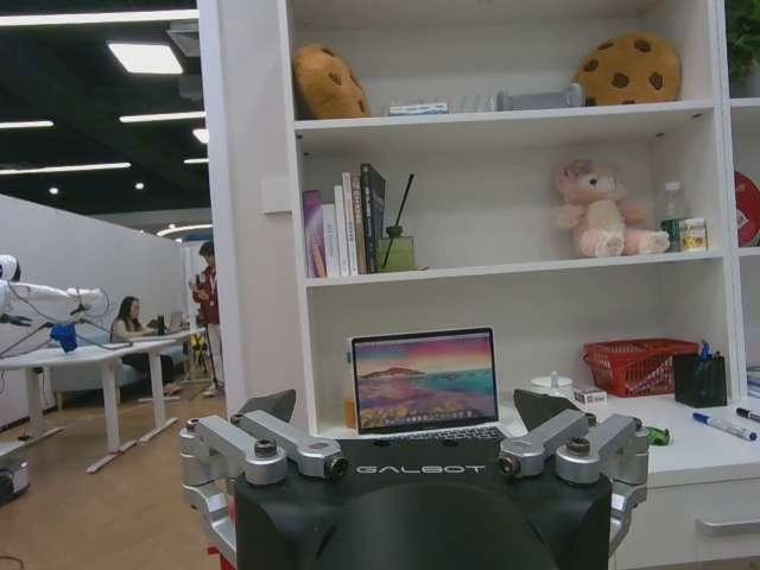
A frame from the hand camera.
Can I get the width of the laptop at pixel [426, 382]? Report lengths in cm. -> approx. 20.0 cm
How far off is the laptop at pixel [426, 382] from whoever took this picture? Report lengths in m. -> approx. 0.975 m
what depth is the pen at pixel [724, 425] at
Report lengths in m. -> approx. 0.868 m
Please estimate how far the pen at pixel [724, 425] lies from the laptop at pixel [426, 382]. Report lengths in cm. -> approx. 56.3 cm
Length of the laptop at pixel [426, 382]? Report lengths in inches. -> approx. 11.7 in
